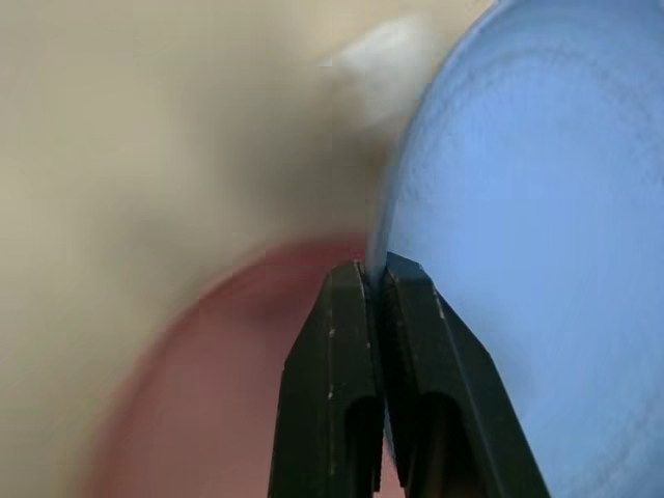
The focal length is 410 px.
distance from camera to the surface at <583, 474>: 15 centimetres
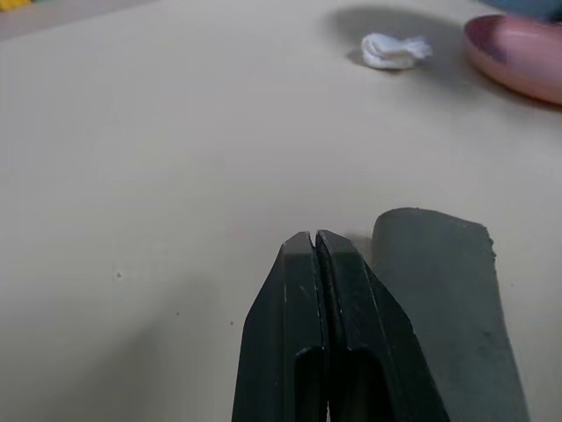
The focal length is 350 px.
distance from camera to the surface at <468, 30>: 38 centimetres
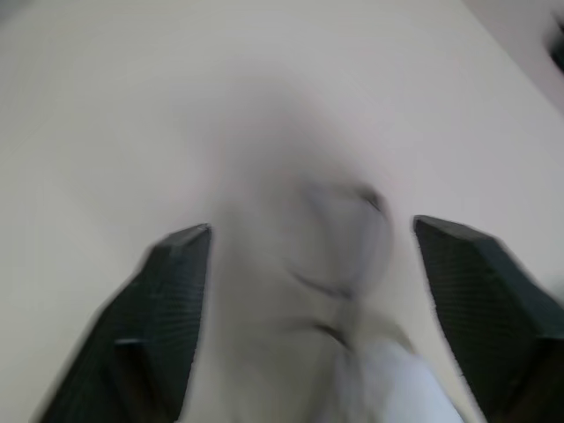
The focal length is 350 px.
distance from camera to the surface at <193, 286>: 8 centimetres
